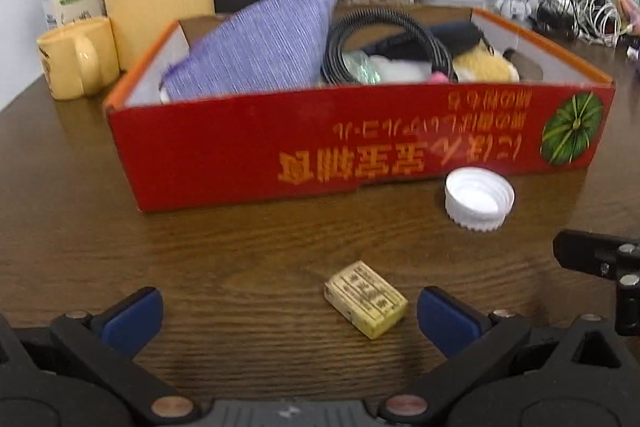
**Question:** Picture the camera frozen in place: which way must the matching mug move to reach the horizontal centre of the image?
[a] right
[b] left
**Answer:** [a]

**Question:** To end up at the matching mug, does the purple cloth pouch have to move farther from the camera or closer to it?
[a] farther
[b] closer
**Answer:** [a]

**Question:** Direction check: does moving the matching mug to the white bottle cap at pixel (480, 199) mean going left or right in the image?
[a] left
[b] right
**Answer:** [b]

